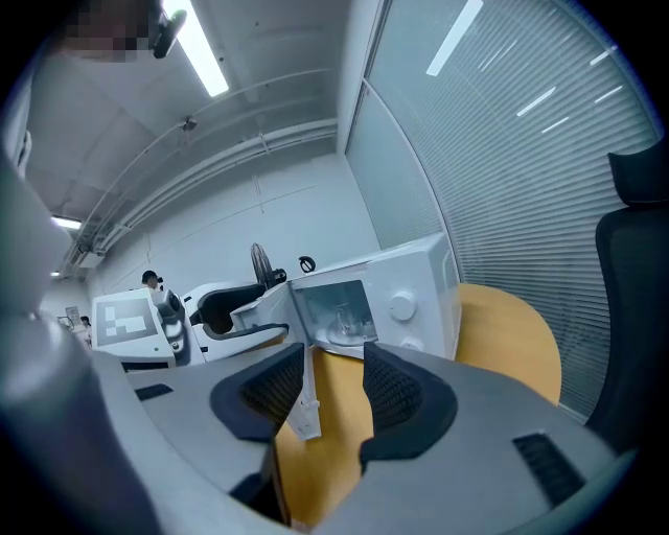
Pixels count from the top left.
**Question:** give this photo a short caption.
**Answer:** gripper facing an open microwave

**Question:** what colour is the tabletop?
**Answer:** it's a yellowish wood colour.

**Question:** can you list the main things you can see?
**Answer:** there's a white microwave with its door open, a wooden table, a black office chair, a gripper, some other white robotic equipment, a window with blinds and ceiling lights.

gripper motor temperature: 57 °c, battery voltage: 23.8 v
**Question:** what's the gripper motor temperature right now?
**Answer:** the gripper motor is at 57 °c.

**Question:** Looking at this photo, would you say point (251, 347) is nearer to the camera than the microwave located at (402, 293)? Write 1 for yes and 0 for no.
**Answer:** 1

